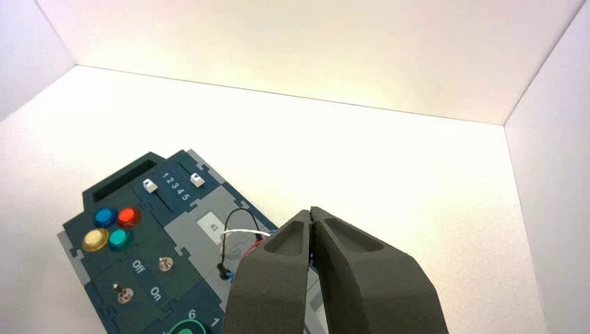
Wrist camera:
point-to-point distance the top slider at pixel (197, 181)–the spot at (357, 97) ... 39.4 cm
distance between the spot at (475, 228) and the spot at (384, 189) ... 15.2 cm
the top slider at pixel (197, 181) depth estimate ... 43.1 cm
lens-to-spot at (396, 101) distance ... 62.6 cm
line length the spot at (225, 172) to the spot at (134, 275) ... 25.0 cm
